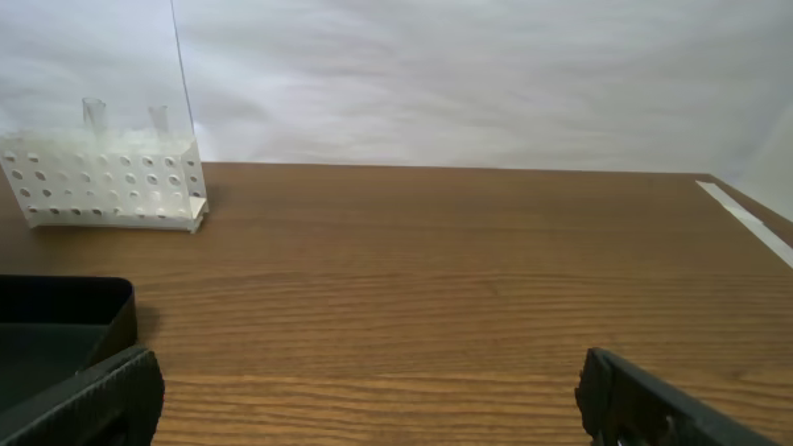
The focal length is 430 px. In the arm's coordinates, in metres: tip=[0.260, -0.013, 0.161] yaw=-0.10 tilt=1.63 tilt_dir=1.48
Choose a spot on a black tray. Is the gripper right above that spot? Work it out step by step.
Black tray: pixel (37, 327)
Where the gripper would land: below the picture
Offset right in the picture ≈ -0.263 m
Offset up in the picture ≈ 0.162 m
Picture right, in the arm's axes = (cos(yaw), sin(yaw)) = (cos(-0.10), sin(-0.10)) = (0.995, -0.100)
Picture up, in the arm's axes = (-sin(yaw), cos(yaw)) = (0.100, 0.995)
Move = offset right * picture right + offset up * picture up = -0.263 * (0.995, -0.100) + 0.162 * (0.100, 0.995) = (-0.245, 0.187) m
Goal = tip + move = (0.260, -0.013) + (-0.245, 0.187) = (0.015, 0.174) m
Distance to move = sqrt((-0.245)^2 + 0.187^2) = 0.308 m
Lined up (within 0.02 m)? 0.308 >= 0.02, so no
